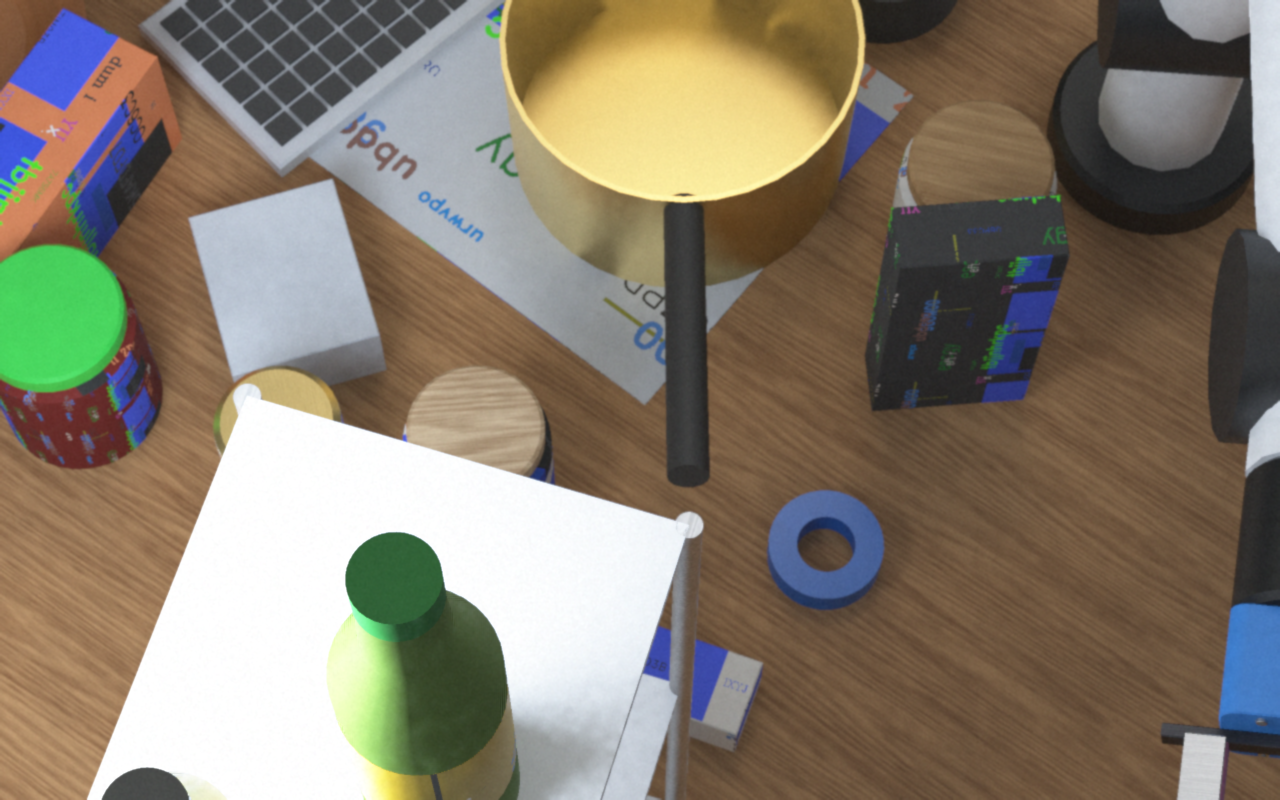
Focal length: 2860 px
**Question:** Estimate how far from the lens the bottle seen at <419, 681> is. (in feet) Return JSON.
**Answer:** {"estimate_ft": 3.0}

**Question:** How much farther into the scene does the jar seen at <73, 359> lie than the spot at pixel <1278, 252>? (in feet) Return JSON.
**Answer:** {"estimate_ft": 0.9}

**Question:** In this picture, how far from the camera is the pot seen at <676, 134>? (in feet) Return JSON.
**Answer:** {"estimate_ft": 5.5}

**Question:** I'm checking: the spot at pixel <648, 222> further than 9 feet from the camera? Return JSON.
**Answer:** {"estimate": false}

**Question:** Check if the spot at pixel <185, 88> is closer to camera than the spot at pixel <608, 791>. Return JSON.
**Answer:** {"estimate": false}

